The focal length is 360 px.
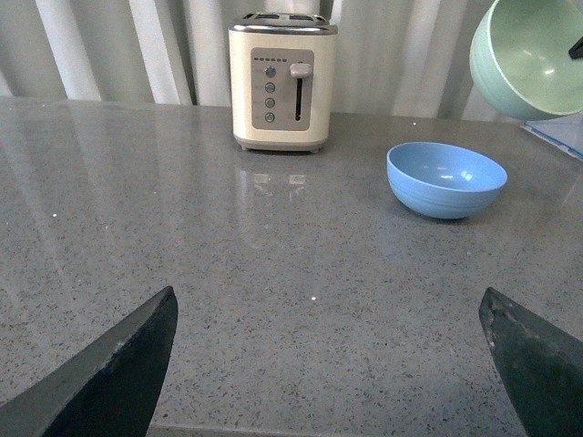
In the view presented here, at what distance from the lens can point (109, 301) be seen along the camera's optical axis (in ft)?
0.979

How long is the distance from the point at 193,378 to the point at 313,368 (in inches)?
3.21

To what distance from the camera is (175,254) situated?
1.163 feet

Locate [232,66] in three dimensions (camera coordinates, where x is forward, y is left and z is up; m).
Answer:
(0.508, 0.082, 0.220)

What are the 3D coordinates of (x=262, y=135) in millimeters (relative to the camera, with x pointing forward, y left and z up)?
(545, 43, 133)

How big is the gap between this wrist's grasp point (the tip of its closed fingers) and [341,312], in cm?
20.4

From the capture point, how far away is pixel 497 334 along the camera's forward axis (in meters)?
0.092

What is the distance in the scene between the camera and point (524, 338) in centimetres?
8.3

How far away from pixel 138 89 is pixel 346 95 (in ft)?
1.470

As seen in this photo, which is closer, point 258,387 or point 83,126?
point 258,387

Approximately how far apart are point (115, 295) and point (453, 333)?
0.907 ft

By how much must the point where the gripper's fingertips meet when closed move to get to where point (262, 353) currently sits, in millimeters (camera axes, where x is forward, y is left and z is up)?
(159, 29, -72)

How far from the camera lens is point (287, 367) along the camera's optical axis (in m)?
0.252

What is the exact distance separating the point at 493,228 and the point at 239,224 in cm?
28.9

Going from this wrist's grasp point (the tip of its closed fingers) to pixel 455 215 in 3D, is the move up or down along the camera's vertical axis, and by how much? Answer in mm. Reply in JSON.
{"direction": "up", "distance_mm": 31}

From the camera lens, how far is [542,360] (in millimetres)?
78

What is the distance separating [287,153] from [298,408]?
16.86 inches

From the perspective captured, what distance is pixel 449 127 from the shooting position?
0.745 m

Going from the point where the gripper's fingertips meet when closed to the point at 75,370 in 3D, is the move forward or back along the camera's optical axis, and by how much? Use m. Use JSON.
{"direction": "back", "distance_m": 0.034}

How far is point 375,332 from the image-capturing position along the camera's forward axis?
28.0 centimetres

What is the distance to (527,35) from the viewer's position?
0.418 m

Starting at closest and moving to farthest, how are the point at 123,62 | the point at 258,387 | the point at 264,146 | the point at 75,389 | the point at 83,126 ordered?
1. the point at 75,389
2. the point at 258,387
3. the point at 264,146
4. the point at 83,126
5. the point at 123,62

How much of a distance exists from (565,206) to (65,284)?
57.6cm

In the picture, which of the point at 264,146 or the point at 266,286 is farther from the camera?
the point at 264,146

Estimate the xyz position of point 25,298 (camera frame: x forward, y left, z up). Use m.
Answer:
(0.298, 0.221, -0.062)

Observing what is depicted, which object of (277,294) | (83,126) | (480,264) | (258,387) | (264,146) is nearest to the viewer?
(258,387)

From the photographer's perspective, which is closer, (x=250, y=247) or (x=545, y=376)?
(x=545, y=376)
